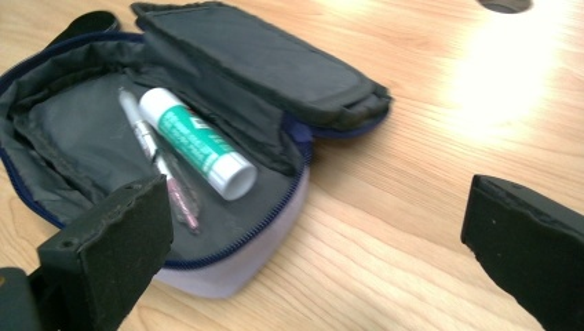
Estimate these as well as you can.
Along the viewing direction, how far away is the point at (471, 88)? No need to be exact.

23 centimeters

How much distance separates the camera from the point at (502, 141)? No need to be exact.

20 centimeters

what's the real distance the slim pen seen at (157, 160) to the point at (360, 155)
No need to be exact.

14 centimeters

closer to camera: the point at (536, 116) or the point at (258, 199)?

the point at (258, 199)

